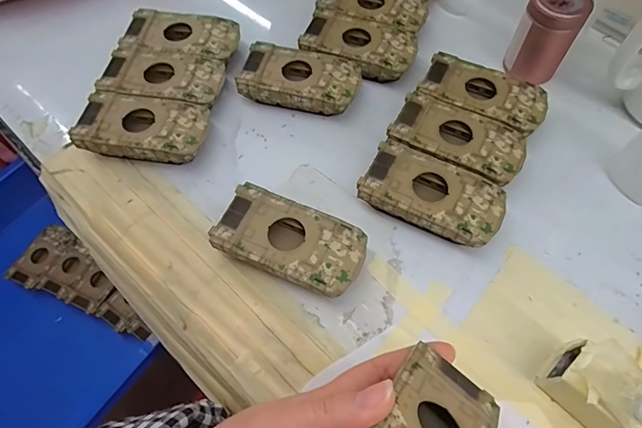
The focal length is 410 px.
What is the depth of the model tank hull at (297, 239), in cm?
27.5
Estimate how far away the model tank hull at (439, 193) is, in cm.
29.1
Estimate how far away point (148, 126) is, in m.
0.306
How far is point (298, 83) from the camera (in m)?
0.328
